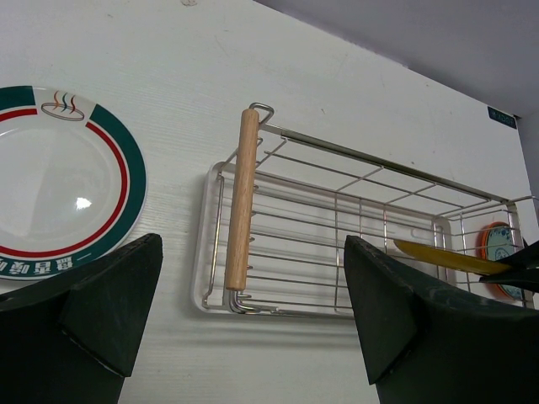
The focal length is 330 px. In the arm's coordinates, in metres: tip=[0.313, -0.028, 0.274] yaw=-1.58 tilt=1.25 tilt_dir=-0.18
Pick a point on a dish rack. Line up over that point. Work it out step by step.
Dish rack: pixel (285, 199)
Spot straight below the gripper: (157, 285)
Error right in the image: about 0.158 m
Error up in the image: about 0.121 m
Image right, in the arm's axes = (cos(yaw), sin(yaw)) = (cos(-1.58), sin(-1.58)) = (-0.009, -1.000)
Image up, in the arm's axes = (-sin(yaw), cos(yaw)) = (1.000, -0.009)
Move = error right * image right + error up * image up = 0.158 * (-0.009, -1.000) + 0.121 * (1.000, -0.009) = (0.120, -0.159) m
Goal = tip + move = (0.313, -0.028) + (0.120, -0.159) = (0.433, -0.187) m
Distance to move = sqrt(0.120^2 + (-0.159)^2) = 0.199 m
Lined up to begin with (within 0.02 m)? 0.199 >= 0.02, so no
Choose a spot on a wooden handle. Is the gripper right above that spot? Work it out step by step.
Wooden handle: pixel (246, 160)
Spot straight below the gripper: (157, 285)
Error right in the image: about 0.029 m
Error up in the image: about 0.081 m
Image right, in the arm's axes = (cos(yaw), sin(yaw)) = (cos(-1.58), sin(-1.58)) = (-0.009, -1.000)
Image up, in the arm's axes = (-sin(yaw), cos(yaw)) = (1.000, -0.009)
Move = error right * image right + error up * image up = 0.029 * (-0.009, -1.000) + 0.081 * (1.000, -0.009) = (0.081, -0.030) m
Goal = tip + move = (0.313, -0.028) + (0.081, -0.030) = (0.394, -0.058) m
Distance to move = sqrt(0.081^2 + (-0.030)^2) = 0.086 m
Lined up (within 0.02 m)? 0.086 >= 0.02, so no
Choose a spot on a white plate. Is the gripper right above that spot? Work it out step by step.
White plate: pixel (73, 170)
Spot straight below the gripper: (157, 285)
Error right in the image: about -0.102 m
Error up in the image: about 0.115 m
Image right, in the arm's axes = (cos(yaw), sin(yaw)) = (cos(-1.58), sin(-1.58)) = (-0.009, -1.000)
Image up, in the arm's axes = (-sin(yaw), cos(yaw)) = (1.000, -0.009)
Move = error right * image right + error up * image up = -0.102 * (-0.009, -1.000) + 0.115 * (1.000, -0.009) = (0.116, 0.101) m
Goal = tip + move = (0.313, -0.028) + (0.116, 0.101) = (0.429, 0.073) m
Distance to move = sqrt(0.116^2 + 0.101^2) = 0.154 m
Lined up (within 0.02 m)? 0.154 >= 0.02, so no
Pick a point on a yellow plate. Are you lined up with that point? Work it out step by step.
Yellow plate: pixel (424, 252)
Spot straight below the gripper: (157, 285)
Error right in the image: about 0.293 m
Error up in the image: about 0.041 m
Image right, in the arm's axes = (cos(yaw), sin(yaw)) = (cos(-1.58), sin(-1.58)) = (-0.009, -1.000)
Image up, in the arm's axes = (-sin(yaw), cos(yaw)) = (1.000, -0.009)
Move = error right * image right + error up * image up = 0.293 * (-0.009, -1.000) + 0.041 * (1.000, -0.009) = (0.038, -0.293) m
Goal = tip + move = (0.313, -0.028) + (0.038, -0.293) = (0.351, -0.321) m
Distance to move = sqrt(0.038^2 + (-0.293)^2) = 0.295 m
Lined up (within 0.02 m)? 0.295 >= 0.02, so no
